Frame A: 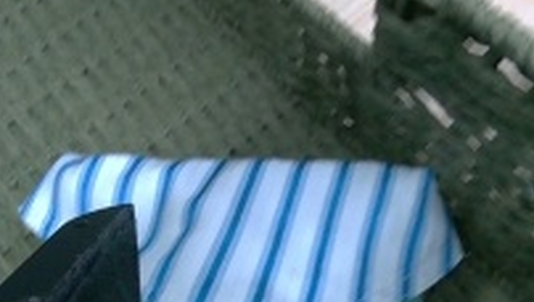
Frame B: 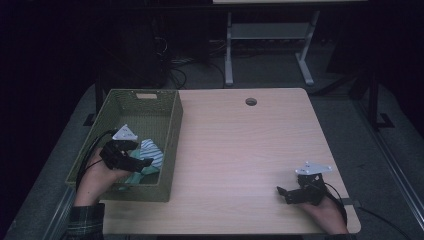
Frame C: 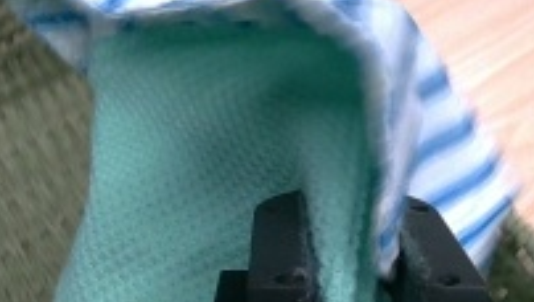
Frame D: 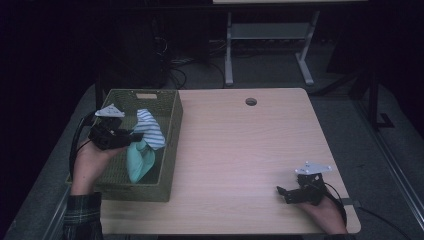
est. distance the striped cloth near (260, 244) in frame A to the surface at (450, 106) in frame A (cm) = 7
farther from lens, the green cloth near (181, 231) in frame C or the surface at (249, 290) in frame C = green cloth near (181, 231) in frame C
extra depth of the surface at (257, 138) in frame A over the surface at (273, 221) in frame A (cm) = 7
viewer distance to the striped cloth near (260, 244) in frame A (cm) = 17
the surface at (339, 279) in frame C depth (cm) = 9
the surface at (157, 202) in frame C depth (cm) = 12
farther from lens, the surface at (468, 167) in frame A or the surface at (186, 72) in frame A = surface at (186, 72) in frame A
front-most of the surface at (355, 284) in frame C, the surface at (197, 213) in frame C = surface at (355, 284) in frame C
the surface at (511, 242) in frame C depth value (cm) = 17
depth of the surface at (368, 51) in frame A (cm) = 17
